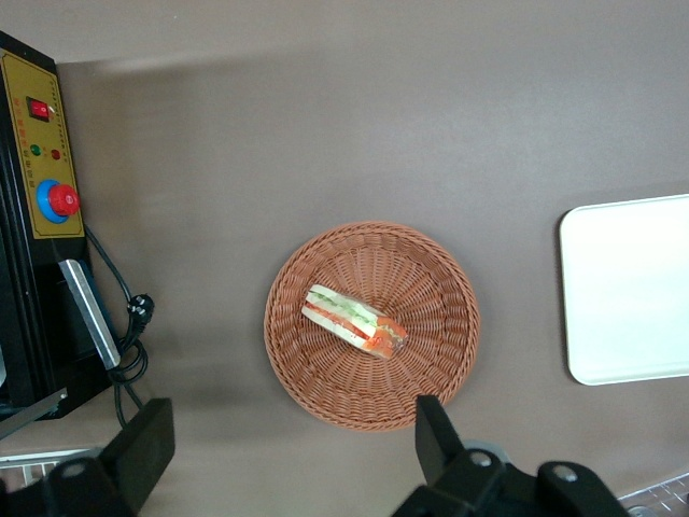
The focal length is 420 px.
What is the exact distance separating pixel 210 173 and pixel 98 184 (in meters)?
0.171

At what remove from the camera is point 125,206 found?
0.621 metres

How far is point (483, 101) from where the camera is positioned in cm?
59.0

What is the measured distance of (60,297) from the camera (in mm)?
556

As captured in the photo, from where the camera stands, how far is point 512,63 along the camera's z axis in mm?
584

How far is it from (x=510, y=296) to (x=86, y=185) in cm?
65.3

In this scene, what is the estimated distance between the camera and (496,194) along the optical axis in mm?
602

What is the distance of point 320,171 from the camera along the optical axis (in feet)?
1.990

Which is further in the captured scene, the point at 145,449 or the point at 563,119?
the point at 563,119

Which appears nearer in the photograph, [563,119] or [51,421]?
[563,119]

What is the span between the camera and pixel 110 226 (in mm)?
625

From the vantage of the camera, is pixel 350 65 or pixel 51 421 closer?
pixel 350 65

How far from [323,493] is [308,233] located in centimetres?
40.9

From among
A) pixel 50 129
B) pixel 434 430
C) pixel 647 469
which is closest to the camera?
pixel 434 430

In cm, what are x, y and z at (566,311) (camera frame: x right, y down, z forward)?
(32.2, 7.0, 61.1)

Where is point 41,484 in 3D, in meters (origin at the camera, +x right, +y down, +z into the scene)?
(-0.071, 0.051, 0.097)

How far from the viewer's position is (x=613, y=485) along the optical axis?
638 mm

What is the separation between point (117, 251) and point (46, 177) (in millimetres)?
134

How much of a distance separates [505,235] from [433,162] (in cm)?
15.0

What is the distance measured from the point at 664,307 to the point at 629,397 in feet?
0.475

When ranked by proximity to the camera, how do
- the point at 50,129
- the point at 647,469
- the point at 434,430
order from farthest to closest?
the point at 647,469, the point at 50,129, the point at 434,430

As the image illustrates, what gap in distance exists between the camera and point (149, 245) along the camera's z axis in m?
0.625

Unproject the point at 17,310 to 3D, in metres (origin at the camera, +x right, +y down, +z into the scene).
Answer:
(-0.393, 0.056, 0.495)
